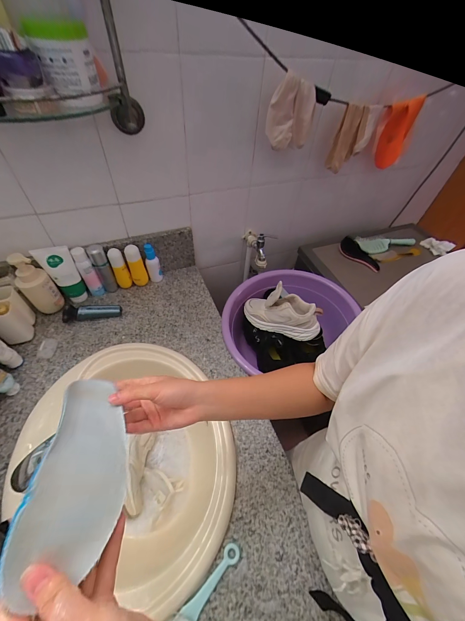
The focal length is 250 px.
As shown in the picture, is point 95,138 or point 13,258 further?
point 13,258

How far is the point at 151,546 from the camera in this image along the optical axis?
1.813ft

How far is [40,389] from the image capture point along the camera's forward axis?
0.64 meters

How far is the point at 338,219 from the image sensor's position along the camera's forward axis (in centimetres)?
112.7

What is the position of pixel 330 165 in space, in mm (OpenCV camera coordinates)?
(302, -448, 786)

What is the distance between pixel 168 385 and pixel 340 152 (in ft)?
2.74

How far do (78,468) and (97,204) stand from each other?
67.3cm

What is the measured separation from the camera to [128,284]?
865 millimetres

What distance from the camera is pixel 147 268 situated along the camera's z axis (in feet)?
2.80

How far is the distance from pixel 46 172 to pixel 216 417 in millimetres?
685

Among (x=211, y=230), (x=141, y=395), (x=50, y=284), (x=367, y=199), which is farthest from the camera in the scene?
(x=367, y=199)

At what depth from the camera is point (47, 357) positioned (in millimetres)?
695

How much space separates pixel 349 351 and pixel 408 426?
0.12m

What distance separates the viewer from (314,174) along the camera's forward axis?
0.88 m

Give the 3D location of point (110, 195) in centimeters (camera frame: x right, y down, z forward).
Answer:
(-33.2, -31.1, 69.1)

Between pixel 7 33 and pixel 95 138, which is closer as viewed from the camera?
pixel 7 33

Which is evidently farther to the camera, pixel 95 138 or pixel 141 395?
pixel 95 138

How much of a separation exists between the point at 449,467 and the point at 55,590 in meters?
0.30

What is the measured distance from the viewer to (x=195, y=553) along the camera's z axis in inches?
18.38

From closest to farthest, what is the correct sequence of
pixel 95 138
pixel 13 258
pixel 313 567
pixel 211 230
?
pixel 313 567 < pixel 95 138 < pixel 13 258 < pixel 211 230

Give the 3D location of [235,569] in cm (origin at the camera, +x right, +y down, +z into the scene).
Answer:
(0.6, 46.5, 45.9)

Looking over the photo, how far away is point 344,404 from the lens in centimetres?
32.9

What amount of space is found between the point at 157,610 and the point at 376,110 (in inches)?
48.55
